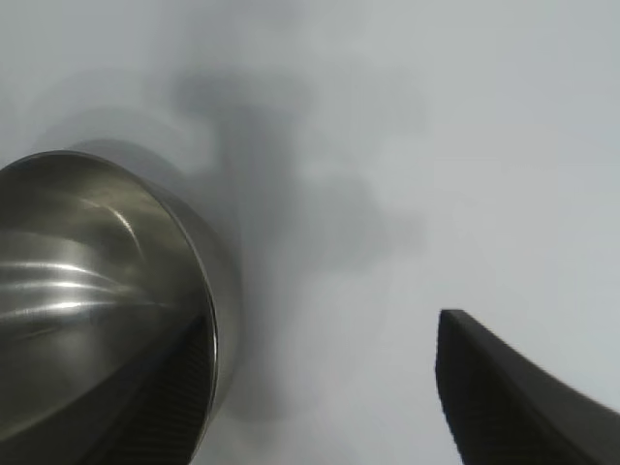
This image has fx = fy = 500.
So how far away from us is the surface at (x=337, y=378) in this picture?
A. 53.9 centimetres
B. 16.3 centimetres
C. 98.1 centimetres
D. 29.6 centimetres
D
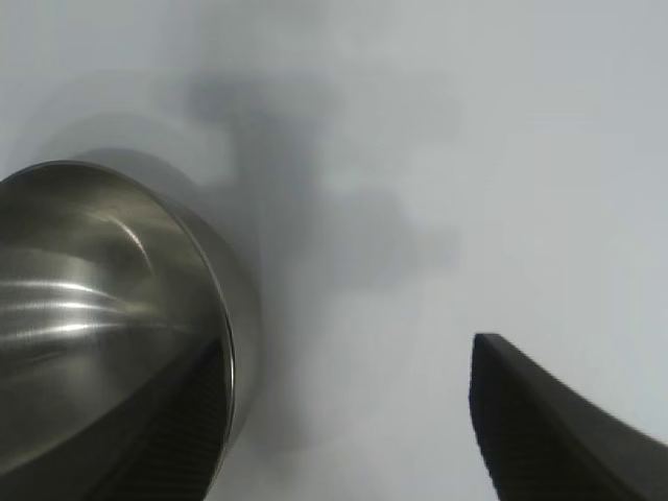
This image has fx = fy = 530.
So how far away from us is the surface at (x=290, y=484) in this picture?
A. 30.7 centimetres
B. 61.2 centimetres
A
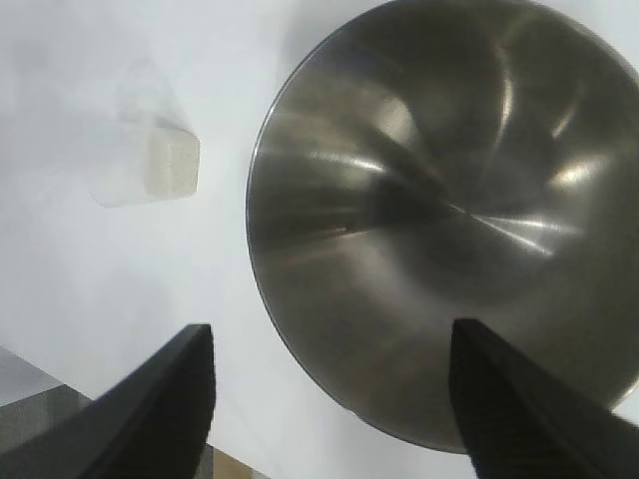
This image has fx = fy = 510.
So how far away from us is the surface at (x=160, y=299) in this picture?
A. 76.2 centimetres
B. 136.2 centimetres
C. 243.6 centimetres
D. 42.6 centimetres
D
